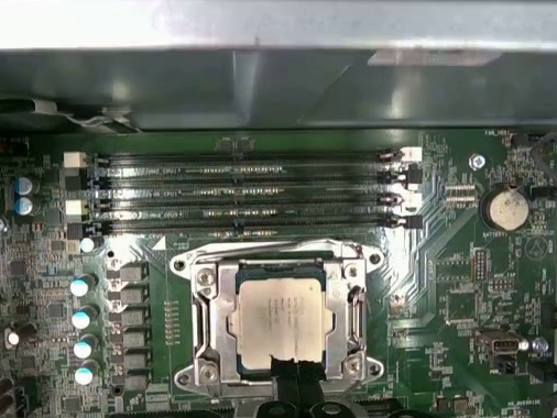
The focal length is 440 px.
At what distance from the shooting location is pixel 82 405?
20.7cm

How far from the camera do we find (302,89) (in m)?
0.136

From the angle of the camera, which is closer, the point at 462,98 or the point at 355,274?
the point at 462,98

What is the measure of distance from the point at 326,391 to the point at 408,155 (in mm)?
121

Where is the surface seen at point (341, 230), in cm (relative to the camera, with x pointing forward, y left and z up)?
(21.4, -3.1, -1.0)

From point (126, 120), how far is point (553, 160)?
21.1 cm

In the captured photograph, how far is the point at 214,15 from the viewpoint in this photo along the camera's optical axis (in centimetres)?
5.7

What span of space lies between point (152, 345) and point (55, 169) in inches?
3.76

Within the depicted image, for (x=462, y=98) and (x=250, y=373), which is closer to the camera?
(x=462, y=98)

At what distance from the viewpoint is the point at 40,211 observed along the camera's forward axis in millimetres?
201

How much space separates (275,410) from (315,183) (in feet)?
0.393

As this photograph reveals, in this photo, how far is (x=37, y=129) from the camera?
0.633 feet

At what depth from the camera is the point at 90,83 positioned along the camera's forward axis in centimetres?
13.4

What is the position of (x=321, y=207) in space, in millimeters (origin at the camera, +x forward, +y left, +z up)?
(212, -21, 1)

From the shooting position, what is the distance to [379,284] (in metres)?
0.218

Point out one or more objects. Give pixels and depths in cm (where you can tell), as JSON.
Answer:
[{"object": "metal-rimmed socket", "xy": [207, 329], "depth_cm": 20.6}, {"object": "cpu", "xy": [282, 320], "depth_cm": 20.6}, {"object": "grey case wall", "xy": [271, 75]}]

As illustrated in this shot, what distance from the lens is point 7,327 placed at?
20.2cm

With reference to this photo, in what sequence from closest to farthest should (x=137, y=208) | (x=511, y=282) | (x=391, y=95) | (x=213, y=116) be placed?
(x=391, y=95) < (x=213, y=116) < (x=137, y=208) < (x=511, y=282)
